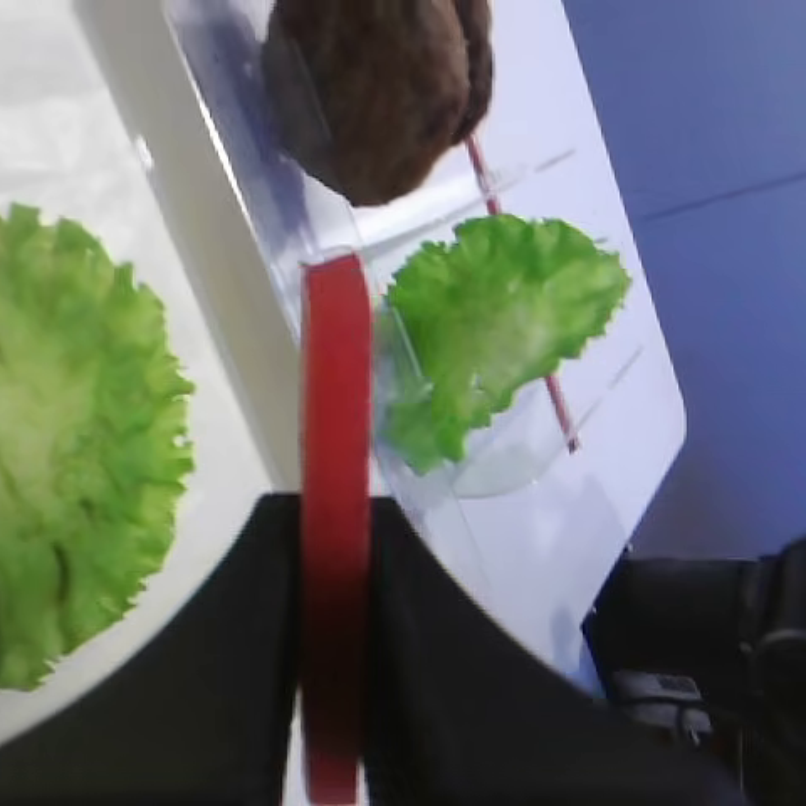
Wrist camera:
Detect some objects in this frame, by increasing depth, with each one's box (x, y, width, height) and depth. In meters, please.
- brown meat patty: [262, 0, 232, 207], 0.284 m
- green lettuce: [383, 215, 247, 259], 0.323 m
- clear plastic container: [165, 0, 476, 594], 0.325 m
- white tray: [77, 0, 608, 675], 0.434 m

